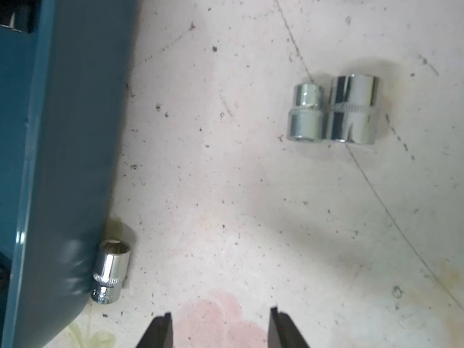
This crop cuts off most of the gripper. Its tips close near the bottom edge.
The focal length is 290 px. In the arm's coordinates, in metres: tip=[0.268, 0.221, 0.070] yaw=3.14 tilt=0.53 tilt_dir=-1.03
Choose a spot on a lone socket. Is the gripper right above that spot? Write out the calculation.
Lone socket: at (112, 271)
Going straight down, the gripper lands at: (251, 268)
Gap right in the picture ≈ -0.074 m
Gap up in the picture ≈ -0.005 m
Picture right, in the arm's axes = (cos(yaw), sin(yaw)) = (cos(3.14), sin(3.14)) = (-1.000, 0.002)
Picture up, in the arm's axes = (-sin(yaw), cos(yaw)) = (-0.002, -1.000)
Move = gap right × picture right + gap up × picture up = -0.074 × (-1.000, 0.002) + (-0.005) × (-0.002, -1.000) = (0.074, 0.005) m
New position = tip + move = (0.268, 0.221) + (0.074, 0.005) = (0.342, 0.226) m
Length of the move = √(0.074² + 0.005²) = 0.074 m
Lined up (within 0.02 m)? 0.074 ≥ 0.02, so no
